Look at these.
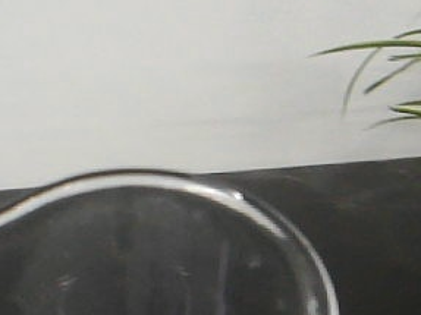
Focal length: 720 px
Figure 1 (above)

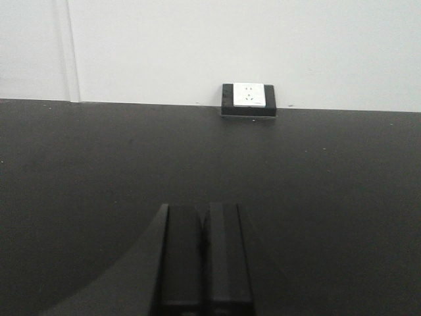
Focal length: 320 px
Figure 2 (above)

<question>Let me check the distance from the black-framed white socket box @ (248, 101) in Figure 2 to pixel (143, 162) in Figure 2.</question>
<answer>around 39.0 cm</answer>
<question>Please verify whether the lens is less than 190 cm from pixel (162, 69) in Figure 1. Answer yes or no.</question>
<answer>yes</answer>
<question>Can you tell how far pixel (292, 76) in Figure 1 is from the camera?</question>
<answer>around 92.3 cm</answer>
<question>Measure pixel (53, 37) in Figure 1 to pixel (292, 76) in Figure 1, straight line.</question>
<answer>around 29.7 cm</answer>
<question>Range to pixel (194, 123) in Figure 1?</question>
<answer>around 92.6 cm</answer>
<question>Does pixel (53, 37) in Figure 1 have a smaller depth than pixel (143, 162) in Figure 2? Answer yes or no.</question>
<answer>no</answer>
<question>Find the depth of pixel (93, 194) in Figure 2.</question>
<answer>around 47.5 cm</answer>
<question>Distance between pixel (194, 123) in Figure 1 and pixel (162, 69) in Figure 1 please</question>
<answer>around 8.4 cm</answer>
